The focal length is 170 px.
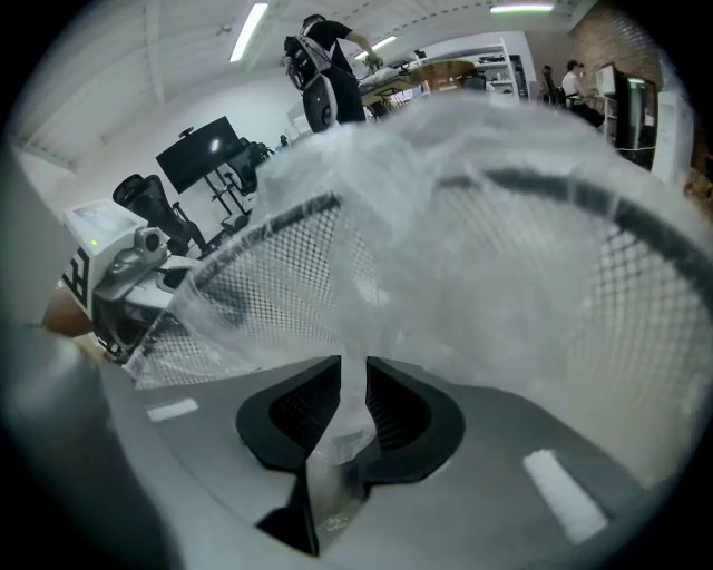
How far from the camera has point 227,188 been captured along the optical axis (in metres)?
2.065

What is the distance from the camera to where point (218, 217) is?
230.5 cm

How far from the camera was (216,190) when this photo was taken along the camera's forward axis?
78.46 inches

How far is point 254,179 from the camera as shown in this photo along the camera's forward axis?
6.689 ft

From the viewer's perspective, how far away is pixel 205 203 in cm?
209.2
